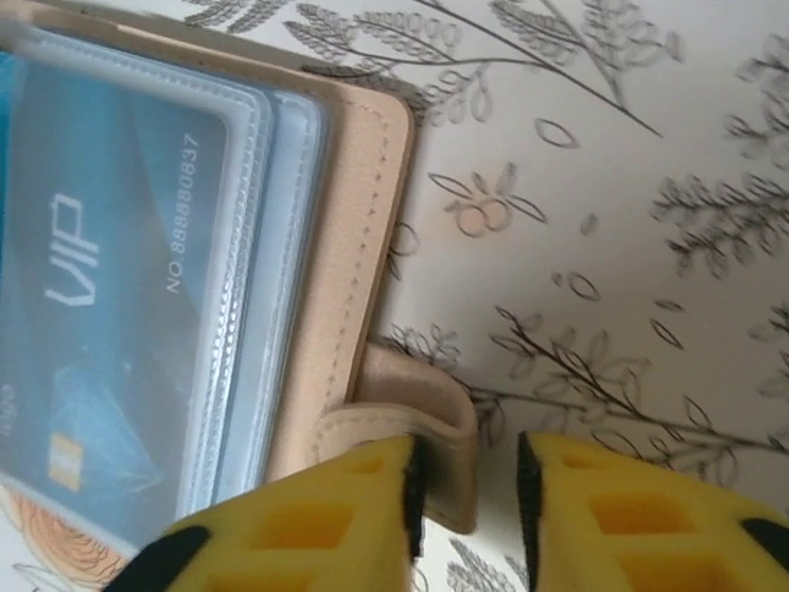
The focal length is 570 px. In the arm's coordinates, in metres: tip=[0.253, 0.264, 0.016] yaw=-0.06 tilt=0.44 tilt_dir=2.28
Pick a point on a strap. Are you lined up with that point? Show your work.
Strap: pixel (401, 397)
Where the gripper would land: (473, 459)
Error right in the picture ≈ -0.013 m
Error up in the picture ≈ 0.009 m
Picture right, in the arm's axes = (cos(yaw), sin(yaw)) = (cos(-0.06), sin(-0.06)) = (0.998, -0.060)
Picture up, in the arm's axes = (-sin(yaw), cos(yaw)) = (0.060, 0.998)
Move = error right * picture right + error up * picture up = -0.013 * (0.998, -0.060) + 0.009 * (0.060, 0.998) = (-0.012, 0.010) m
Target = tip + move = (0.253, 0.264) + (-0.012, 0.010) = (0.241, 0.274) m
Distance to move = sqrt((-0.012)^2 + 0.010^2) = 0.016 m
Lined up (within 0.02 m)? 0.016 < 0.02, so yes
